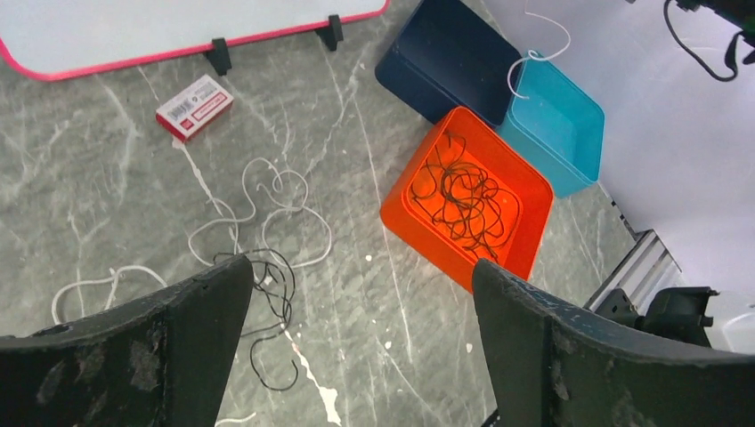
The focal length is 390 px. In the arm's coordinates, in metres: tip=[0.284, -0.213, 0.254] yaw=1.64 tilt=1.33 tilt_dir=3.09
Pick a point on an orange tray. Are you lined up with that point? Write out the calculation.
Orange tray: pixel (467, 204)
Where the gripper would land if lowered straight down: (250, 330)
Gap right in the image ≈ 0.252 m
Gap up in the image ≈ 0.176 m
Image right, in the arm's axes = (cos(yaw), sin(yaw)) = (cos(1.64), sin(1.64)) = (-0.069, 0.998)
Image up, in the arm's axes = (-sin(yaw), cos(yaw)) = (-0.998, -0.069)
Move = gap right × image right + gap up × image up = 0.252 × (-0.069, 0.998) + 0.176 × (-0.998, -0.069) = (-0.193, 0.239) m
Goal = tip + move = (0.284, -0.213) + (-0.193, 0.239) = (0.091, 0.026) m
Distance to move = √((-0.193)² + 0.239²) = 0.307 m
Lined up (within 0.02 m)? 0.307 ≥ 0.02, so no
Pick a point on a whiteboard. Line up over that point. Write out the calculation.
Whiteboard: pixel (69, 39)
Where the gripper would land if lowered straight down: (250, 330)
Gap right in the image ≈ -0.192 m
Gap up in the image ≈ 0.226 m
Image right, in the arm's axes = (cos(yaw), sin(yaw)) = (cos(1.64), sin(1.64)) = (-0.069, 0.998)
Image up, in the arm's axes = (-sin(yaw), cos(yaw)) = (-0.998, -0.069)
Move = gap right × image right + gap up × image up = -0.192 × (-0.069, 0.998) + 0.226 × (-0.998, -0.069) = (-0.212, -0.207) m
Goal = tip + move = (0.284, -0.213) + (-0.212, -0.207) = (0.072, -0.420) m
Distance to move = √((-0.212)² + (-0.207)²) = 0.296 m
Lined up before moving (within 0.02 m)? 0.296 ≥ 0.02, so no
